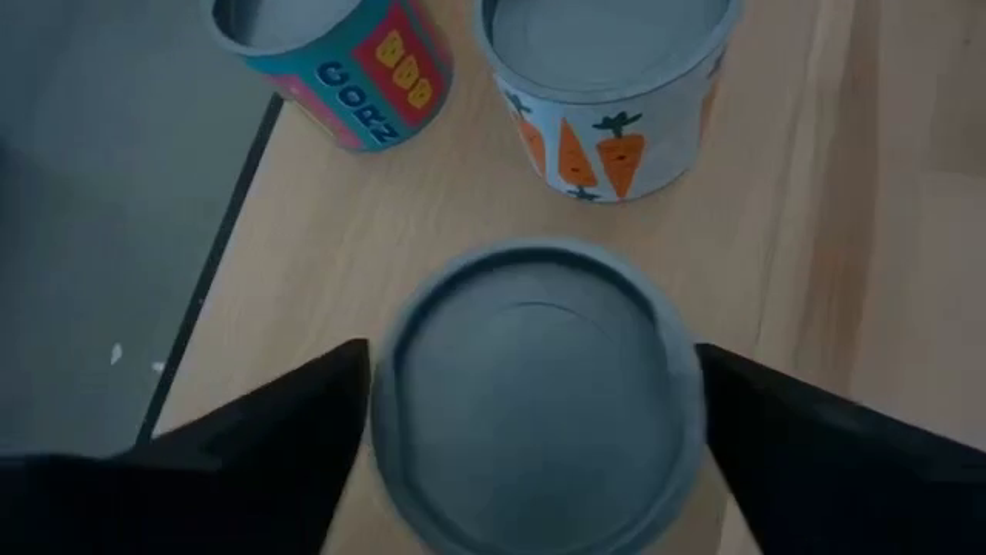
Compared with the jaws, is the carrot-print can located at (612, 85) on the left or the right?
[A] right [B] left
[A]
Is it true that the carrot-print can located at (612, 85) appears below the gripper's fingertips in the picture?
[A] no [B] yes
[A]
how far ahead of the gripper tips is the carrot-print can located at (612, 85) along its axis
27 mm.
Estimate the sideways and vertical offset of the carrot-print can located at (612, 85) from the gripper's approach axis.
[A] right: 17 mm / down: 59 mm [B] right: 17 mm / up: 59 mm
[B]
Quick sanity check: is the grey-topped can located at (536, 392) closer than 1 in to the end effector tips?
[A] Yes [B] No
[A]
